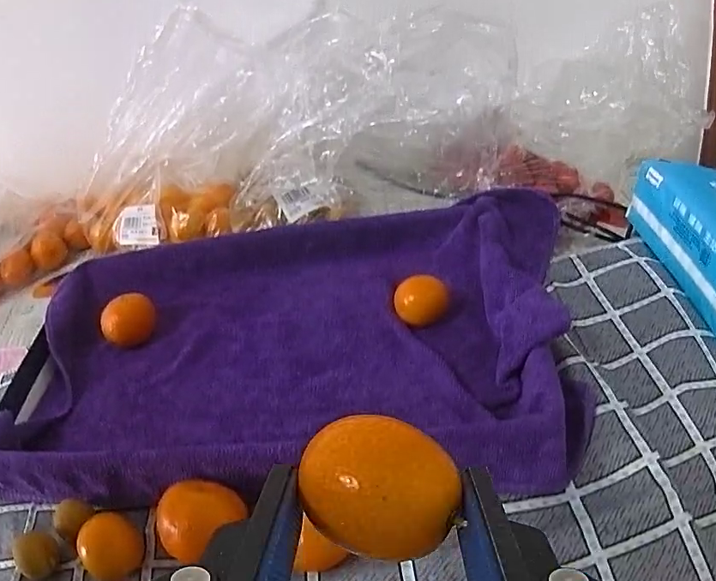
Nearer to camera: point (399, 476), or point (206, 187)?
point (399, 476)

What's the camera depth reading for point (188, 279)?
approx. 0.399 m

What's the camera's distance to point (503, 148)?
approx. 0.415 m

